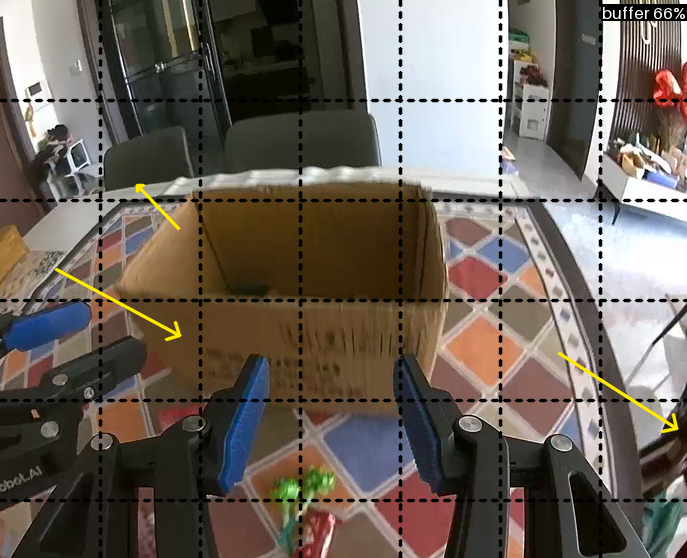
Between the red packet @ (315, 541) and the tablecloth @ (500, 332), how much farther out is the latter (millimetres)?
145
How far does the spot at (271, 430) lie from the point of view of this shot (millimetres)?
264
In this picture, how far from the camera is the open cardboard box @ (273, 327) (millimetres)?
184
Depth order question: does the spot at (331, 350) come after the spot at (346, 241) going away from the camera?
no
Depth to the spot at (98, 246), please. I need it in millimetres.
541
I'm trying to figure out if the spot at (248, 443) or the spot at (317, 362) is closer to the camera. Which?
spot at (248, 443)
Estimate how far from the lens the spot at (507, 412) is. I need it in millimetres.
253
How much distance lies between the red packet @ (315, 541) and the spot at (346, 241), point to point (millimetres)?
262
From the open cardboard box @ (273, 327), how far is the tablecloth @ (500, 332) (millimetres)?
253
